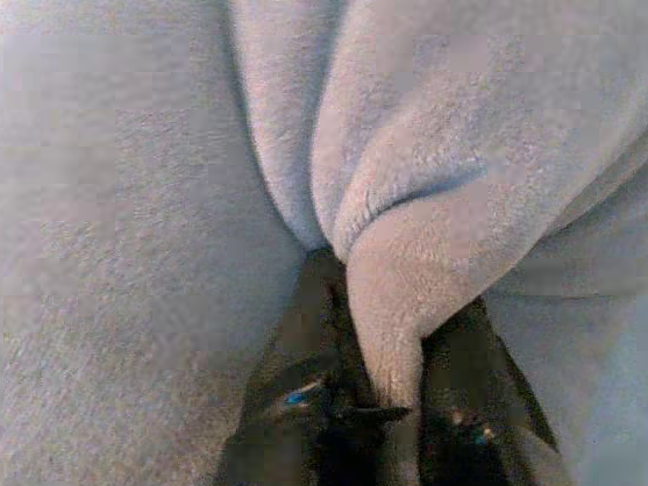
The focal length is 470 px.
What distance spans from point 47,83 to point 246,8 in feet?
0.124

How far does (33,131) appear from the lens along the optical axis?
0.082m

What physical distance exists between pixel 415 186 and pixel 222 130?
0.040 metres

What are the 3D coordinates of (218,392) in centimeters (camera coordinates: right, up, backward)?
(-1.8, -2.5, -8.0)

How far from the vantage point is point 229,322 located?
0.277 feet

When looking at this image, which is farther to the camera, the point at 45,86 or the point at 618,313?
the point at 618,313

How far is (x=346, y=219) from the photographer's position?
7.5 cm

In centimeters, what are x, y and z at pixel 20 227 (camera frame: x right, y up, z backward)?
(-4.8, 0.3, -7.7)

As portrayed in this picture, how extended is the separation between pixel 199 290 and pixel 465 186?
48mm

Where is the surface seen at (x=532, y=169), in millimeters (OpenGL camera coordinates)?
(27, 10, -61)

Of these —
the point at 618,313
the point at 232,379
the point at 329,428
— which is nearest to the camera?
the point at 329,428

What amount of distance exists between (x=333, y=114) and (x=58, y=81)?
0.050 meters

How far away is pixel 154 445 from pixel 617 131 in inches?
3.21

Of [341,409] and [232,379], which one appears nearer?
[341,409]

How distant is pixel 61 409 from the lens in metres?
0.072

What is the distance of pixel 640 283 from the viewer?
0.110 meters

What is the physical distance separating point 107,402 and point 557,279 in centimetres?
9.1

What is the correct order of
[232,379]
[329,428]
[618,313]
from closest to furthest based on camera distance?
[329,428] → [232,379] → [618,313]

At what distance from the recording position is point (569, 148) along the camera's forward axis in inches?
2.38

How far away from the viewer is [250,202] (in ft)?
0.293

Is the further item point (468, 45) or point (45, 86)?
point (45, 86)

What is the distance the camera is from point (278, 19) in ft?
0.255

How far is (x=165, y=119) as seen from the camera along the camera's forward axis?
0.279 feet
